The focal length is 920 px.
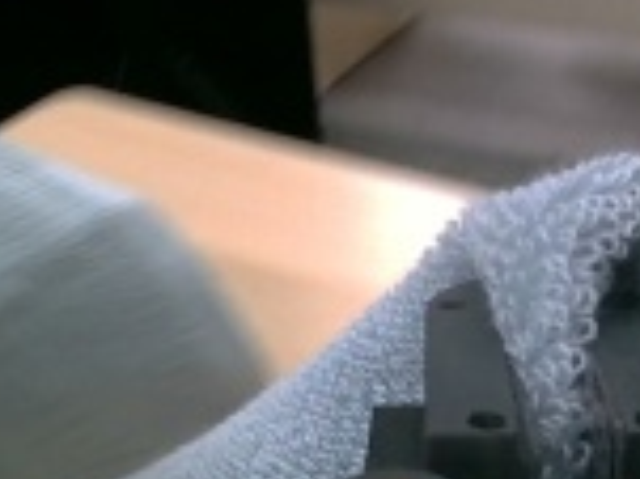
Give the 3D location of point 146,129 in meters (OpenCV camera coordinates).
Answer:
(-0.113, -0.073, 0.645)

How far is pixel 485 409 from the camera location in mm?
81

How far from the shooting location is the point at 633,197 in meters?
0.106

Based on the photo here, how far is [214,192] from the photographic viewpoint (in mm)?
566

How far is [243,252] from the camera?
0.511m

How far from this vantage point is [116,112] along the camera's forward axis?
0.676m

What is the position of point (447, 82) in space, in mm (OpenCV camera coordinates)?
(271, -327, 1936)

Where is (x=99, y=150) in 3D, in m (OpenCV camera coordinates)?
(-0.141, -0.057, 0.634)

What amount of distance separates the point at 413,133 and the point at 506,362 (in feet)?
5.706

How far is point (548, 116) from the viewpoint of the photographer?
5.718 feet

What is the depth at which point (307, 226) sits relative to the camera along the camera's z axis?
51.9 centimetres

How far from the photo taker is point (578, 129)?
1686 millimetres

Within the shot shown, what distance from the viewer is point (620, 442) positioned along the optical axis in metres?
0.076
